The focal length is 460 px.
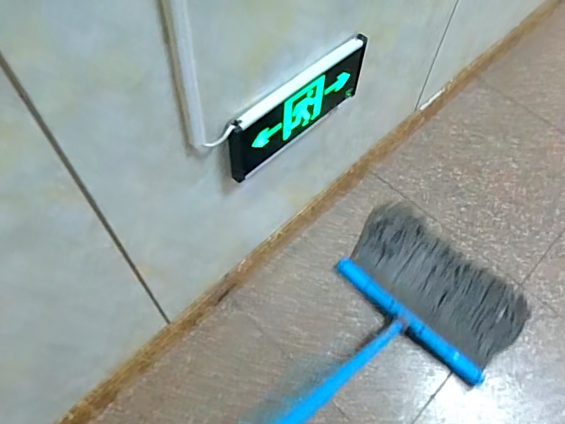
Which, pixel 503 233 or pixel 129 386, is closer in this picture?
pixel 129 386

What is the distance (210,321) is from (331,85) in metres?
0.695

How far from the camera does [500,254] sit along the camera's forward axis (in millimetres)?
1332

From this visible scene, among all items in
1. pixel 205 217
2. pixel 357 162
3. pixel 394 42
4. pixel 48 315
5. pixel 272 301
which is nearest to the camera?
pixel 48 315

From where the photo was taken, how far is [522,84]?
1.702 meters

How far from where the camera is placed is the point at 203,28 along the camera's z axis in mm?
571

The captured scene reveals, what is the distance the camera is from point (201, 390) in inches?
44.61

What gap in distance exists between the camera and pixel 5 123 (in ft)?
1.523

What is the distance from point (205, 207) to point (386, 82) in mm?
574

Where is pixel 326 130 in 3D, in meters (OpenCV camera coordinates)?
(0.098, -0.182, 1.035)

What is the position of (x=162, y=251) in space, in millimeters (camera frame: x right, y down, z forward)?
(-224, 74, 858)

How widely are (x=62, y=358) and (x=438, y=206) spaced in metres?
1.088

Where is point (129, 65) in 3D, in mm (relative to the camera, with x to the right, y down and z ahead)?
(-176, -169, 531)

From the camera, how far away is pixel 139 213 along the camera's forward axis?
0.714 metres

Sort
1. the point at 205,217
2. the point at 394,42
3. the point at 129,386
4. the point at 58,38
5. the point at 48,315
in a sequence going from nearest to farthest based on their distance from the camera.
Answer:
the point at 58,38
the point at 48,315
the point at 205,217
the point at 394,42
the point at 129,386

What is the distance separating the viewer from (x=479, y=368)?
3.815ft

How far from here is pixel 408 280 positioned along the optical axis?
4.165 ft

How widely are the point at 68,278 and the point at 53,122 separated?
28.7 cm

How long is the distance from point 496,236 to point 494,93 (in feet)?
1.965

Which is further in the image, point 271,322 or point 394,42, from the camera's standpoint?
point 271,322

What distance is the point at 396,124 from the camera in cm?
143.4

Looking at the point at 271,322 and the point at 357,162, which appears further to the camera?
the point at 357,162

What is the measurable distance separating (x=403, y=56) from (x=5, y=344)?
3.308 feet
